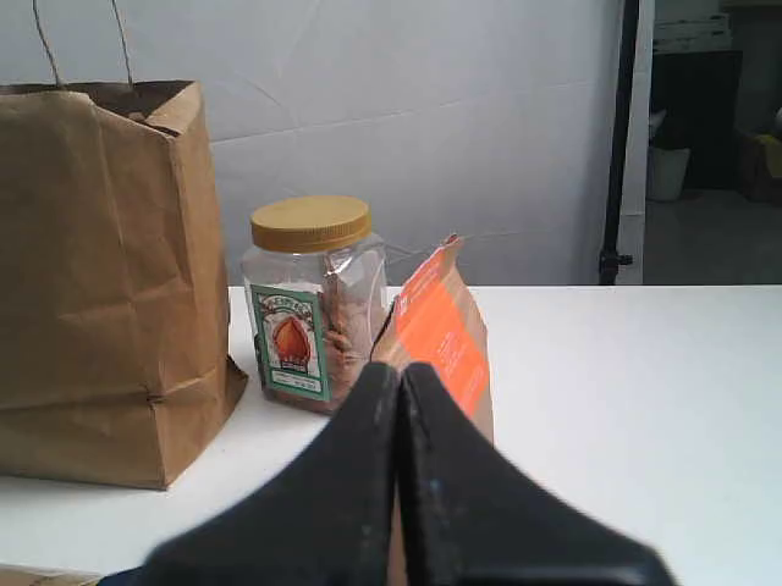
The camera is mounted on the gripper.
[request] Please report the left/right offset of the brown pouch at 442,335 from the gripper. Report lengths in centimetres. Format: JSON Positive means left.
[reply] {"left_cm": -2.9}
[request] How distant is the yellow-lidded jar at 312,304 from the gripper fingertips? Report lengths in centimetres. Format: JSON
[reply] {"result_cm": 34.7}
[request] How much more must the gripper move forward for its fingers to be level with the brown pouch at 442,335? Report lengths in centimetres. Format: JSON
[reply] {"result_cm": 19.1}
